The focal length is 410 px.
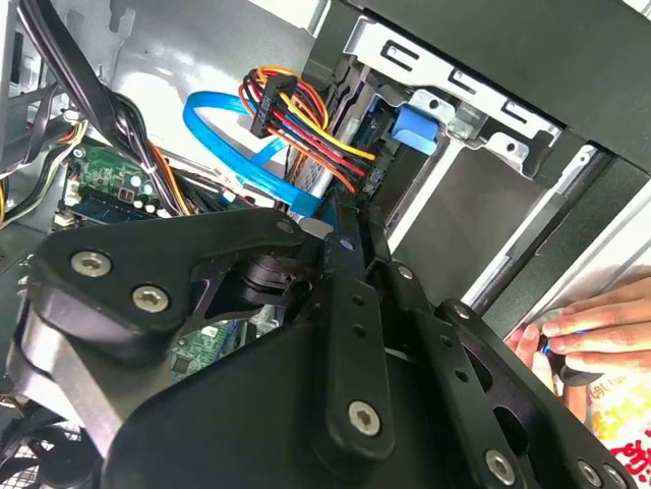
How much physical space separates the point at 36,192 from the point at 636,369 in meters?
0.51

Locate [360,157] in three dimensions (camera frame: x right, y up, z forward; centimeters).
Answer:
(1.4, 3.3, 15.6)

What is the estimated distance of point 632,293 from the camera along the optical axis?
14.19 inches

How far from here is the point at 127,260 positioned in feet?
0.24

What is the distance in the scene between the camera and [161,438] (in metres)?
0.05

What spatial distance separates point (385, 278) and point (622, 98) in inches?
3.94

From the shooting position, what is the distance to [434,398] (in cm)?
7.8

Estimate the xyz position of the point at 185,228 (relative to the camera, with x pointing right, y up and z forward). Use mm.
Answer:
(-31, 3, 90)

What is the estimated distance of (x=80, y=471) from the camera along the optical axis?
1.046 feet

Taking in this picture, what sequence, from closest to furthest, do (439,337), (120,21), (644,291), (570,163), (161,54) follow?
1. (439,337)
2. (570,163)
3. (120,21)
4. (161,54)
5. (644,291)

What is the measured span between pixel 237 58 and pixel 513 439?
275 millimetres

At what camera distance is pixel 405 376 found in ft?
0.28

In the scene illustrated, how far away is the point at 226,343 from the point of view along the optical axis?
1.202 feet

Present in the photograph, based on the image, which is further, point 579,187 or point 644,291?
point 644,291

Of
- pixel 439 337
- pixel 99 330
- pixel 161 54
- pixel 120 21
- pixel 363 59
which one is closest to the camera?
pixel 99 330

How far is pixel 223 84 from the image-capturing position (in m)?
0.29

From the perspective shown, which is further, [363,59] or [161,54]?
[161,54]

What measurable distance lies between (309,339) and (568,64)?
0.392ft

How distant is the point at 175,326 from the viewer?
6.8cm

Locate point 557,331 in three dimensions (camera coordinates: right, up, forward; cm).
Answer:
(22.4, -8.5, 38.2)

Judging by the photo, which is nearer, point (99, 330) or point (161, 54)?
point (99, 330)

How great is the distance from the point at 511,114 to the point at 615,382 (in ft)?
1.85
